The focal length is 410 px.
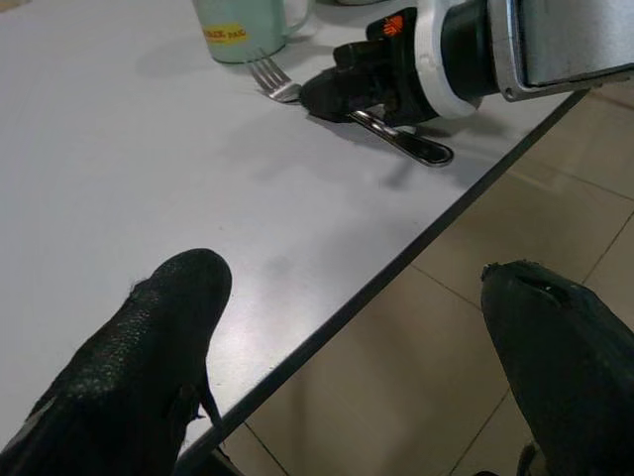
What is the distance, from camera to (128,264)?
22.2 centimetres

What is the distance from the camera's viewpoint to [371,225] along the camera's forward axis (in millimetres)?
220

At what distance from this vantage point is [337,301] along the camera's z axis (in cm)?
19.5

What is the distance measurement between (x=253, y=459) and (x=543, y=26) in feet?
2.726

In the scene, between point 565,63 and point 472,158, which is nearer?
point 565,63

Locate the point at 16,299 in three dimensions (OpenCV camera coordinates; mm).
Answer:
(-162, 32, 216)

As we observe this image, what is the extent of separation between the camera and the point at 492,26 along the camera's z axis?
0.539ft

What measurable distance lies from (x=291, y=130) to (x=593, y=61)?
0.595 feet

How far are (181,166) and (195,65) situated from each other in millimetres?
142

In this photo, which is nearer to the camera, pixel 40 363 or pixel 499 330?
pixel 499 330

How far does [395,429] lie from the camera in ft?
2.626

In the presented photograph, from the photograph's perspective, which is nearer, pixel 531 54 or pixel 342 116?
pixel 531 54

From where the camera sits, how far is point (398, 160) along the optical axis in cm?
24.7

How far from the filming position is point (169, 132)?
296mm

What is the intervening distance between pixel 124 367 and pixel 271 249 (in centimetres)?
16.1

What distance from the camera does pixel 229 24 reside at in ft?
1.045

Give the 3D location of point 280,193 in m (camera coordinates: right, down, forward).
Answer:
(-0.024, -0.028, 0.244)

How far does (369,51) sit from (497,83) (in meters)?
0.071

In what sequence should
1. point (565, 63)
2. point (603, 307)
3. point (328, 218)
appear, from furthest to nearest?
point (328, 218), point (565, 63), point (603, 307)

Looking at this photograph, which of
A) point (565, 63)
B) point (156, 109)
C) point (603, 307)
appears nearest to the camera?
point (603, 307)

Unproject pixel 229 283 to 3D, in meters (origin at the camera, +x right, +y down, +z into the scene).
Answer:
(-0.023, 0.011, 0.102)

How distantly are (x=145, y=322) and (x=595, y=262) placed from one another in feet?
3.599

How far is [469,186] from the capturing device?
0.225 meters
